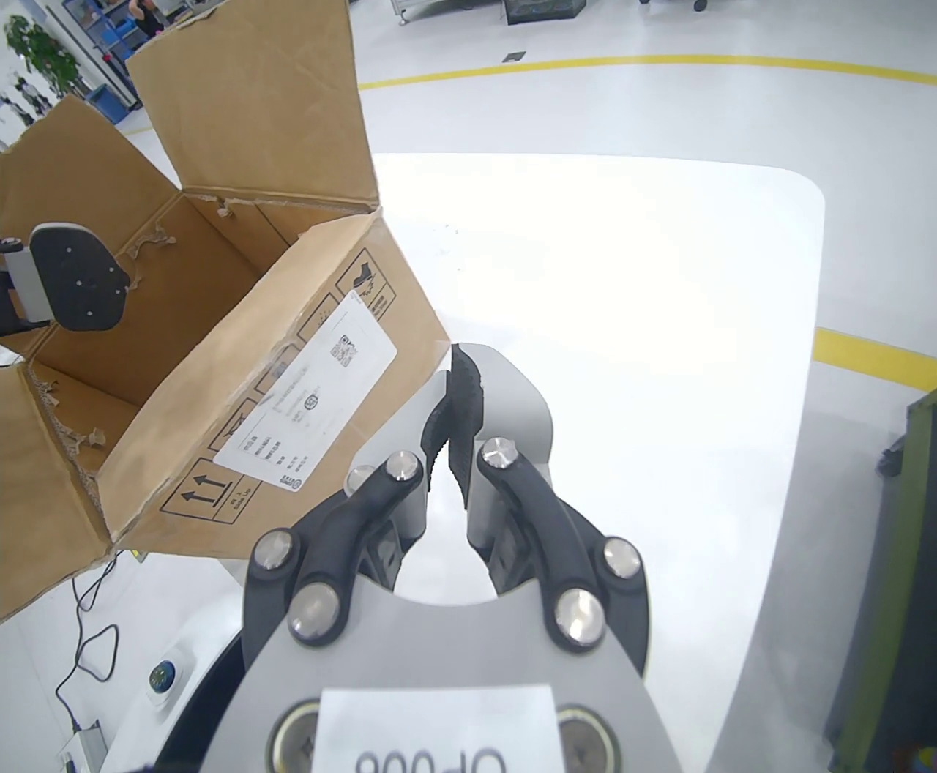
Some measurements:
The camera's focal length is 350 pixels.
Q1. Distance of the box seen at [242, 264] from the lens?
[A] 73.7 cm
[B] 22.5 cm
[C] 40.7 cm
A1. C

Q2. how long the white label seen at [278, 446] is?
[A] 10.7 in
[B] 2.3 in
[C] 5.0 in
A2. C

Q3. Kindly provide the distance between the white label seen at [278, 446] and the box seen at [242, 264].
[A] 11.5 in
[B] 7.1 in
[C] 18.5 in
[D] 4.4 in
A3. A

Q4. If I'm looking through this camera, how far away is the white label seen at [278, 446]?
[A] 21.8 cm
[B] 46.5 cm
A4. A

